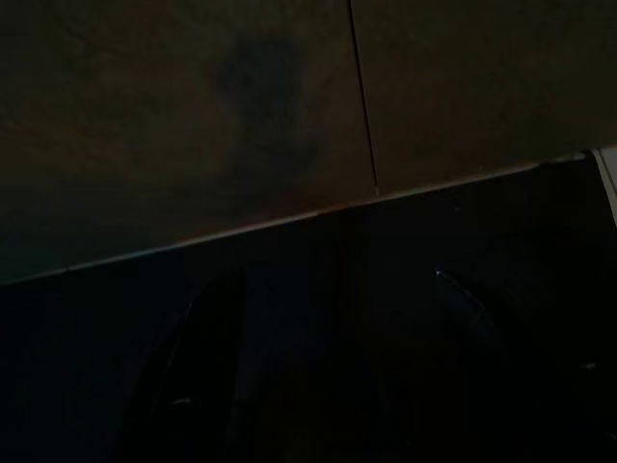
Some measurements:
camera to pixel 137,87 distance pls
Around 297 mm
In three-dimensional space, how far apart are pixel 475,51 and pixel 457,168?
Around 303 mm
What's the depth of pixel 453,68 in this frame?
Around 342 mm
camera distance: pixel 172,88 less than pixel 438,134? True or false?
True
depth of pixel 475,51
Around 323 mm
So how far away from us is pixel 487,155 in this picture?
Around 571 mm
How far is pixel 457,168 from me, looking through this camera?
Around 605 mm
